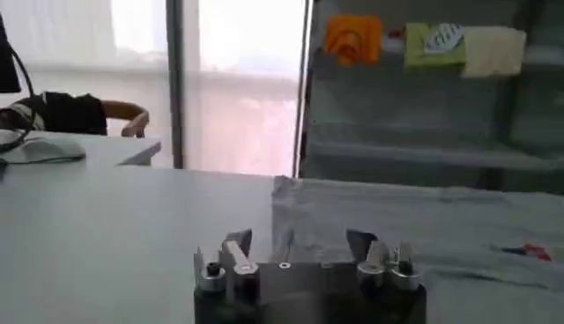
**What distance is the spot at pixel (x=206, y=84) from the camera at? I need it in cm. Answer in a sentence.**
I'd estimate 161 centimeters.

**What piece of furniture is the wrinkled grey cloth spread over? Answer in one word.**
Table

**distance from camera to the spot at pixel (x=494, y=179)? I need it in cm. Tell me briefly.**
Roughly 138 centimeters.

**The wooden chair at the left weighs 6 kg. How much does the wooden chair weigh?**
The wooden chair weighs 6 kg.

**Checking: how far is the spot at pixel (x=102, y=81) from my camera right now? I need it in cm. Tell me briefly.**
Looks like 166 centimeters.

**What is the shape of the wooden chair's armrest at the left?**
Curved

**Estimate the distance from the camera to the grey cloth at (x=423, y=220). I need it in cm. Tell me briefly.**
Maybe 41 centimeters.

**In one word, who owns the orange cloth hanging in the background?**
Unknown

